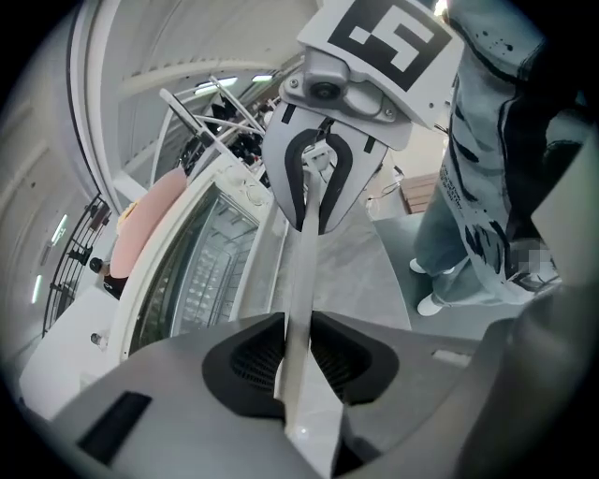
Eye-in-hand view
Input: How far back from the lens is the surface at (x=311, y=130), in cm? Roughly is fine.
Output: 9
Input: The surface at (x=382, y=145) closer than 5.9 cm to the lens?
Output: no
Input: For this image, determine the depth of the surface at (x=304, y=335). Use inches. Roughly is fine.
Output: 4
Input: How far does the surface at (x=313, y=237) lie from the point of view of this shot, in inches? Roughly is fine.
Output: 5
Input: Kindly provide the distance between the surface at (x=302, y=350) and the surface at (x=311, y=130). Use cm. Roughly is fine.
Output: 17
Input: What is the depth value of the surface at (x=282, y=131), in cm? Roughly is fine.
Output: 10
